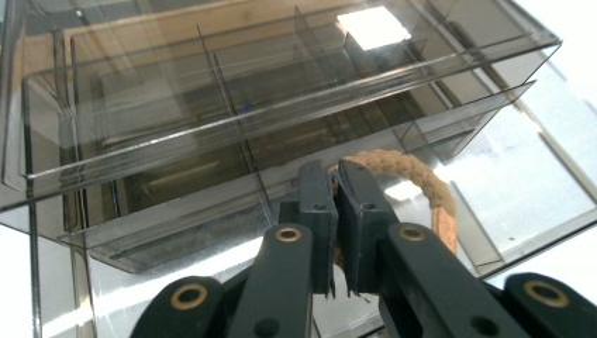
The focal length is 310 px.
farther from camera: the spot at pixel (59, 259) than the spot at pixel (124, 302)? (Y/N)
N
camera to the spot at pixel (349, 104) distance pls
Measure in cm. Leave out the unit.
11.7
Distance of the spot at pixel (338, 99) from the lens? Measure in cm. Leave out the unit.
11.8
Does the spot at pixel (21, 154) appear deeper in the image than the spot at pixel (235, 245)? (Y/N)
N
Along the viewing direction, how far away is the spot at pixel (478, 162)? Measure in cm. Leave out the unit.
23.2
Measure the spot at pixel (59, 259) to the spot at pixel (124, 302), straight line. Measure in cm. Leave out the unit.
9.2
